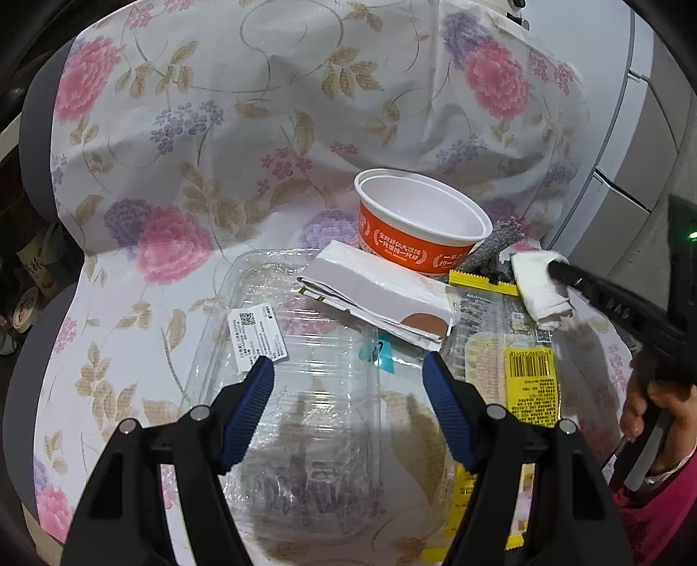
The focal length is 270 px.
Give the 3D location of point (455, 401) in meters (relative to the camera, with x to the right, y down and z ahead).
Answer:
(0.036, 0.036, 0.080)

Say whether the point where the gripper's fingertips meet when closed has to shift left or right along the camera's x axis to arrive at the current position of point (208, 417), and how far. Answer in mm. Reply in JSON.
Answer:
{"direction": "left", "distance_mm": 42}

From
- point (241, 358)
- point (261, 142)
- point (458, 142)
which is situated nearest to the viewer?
point (241, 358)

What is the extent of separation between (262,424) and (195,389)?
62 millimetres

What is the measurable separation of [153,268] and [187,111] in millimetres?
183

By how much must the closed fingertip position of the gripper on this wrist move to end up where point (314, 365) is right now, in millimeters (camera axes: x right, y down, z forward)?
(-25, 19, 63)

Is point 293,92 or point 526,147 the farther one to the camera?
point 526,147

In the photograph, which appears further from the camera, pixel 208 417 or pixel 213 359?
pixel 213 359

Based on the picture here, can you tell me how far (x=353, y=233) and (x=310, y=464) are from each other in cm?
25.2

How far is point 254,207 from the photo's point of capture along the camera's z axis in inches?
10.77

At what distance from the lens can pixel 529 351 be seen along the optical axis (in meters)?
0.174

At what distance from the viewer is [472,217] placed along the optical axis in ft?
0.874

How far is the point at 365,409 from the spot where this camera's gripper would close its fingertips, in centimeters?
6.4

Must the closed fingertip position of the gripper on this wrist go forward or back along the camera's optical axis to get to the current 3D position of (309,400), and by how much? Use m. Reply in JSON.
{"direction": "forward", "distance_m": 0.044}

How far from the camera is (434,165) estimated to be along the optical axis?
0.287m

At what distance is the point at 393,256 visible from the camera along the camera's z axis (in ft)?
0.780

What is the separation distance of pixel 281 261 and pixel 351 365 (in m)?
0.142

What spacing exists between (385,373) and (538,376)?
12.3 cm

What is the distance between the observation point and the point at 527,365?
16.8 cm

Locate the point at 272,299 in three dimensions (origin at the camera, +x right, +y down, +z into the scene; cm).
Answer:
(-6.9, 0.5, 23.7)

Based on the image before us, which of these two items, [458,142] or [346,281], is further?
[458,142]

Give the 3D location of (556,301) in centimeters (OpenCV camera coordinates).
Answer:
(18.0, 0.6, 18.1)

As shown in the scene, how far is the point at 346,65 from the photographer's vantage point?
0.186 m

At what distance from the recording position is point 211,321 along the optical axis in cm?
21.8

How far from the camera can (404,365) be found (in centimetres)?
20.3

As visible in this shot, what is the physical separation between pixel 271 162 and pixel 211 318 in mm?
163

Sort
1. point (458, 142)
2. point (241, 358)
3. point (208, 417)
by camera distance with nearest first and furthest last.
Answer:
point (208, 417) → point (241, 358) → point (458, 142)
